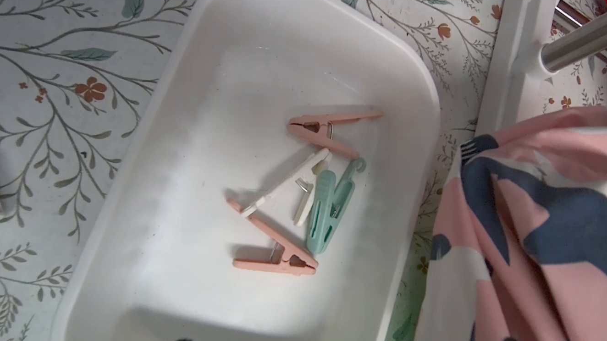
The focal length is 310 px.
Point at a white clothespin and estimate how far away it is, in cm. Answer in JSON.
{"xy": [303, 175], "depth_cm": 22.8}
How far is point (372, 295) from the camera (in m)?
0.21
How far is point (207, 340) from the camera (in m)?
0.21
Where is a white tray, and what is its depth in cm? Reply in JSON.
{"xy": [278, 55], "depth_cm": 23.5}
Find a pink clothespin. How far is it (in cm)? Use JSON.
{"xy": [312, 128], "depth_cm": 23.8}
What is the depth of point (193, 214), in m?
0.21
